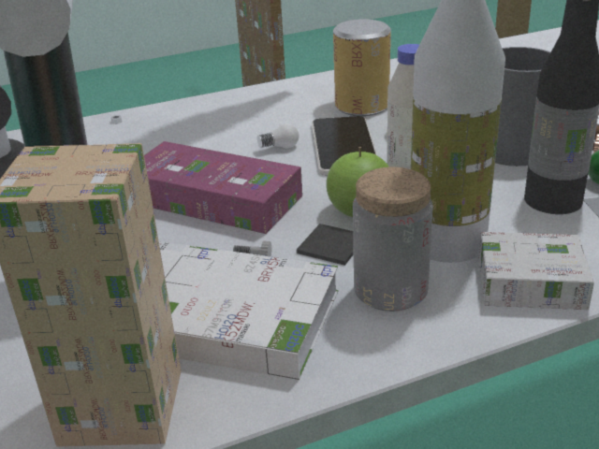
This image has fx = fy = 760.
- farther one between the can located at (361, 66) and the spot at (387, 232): the can located at (361, 66)
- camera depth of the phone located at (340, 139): 0.922 meters
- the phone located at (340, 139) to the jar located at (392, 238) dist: 0.342 meters
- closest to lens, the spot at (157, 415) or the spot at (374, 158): the spot at (157, 415)
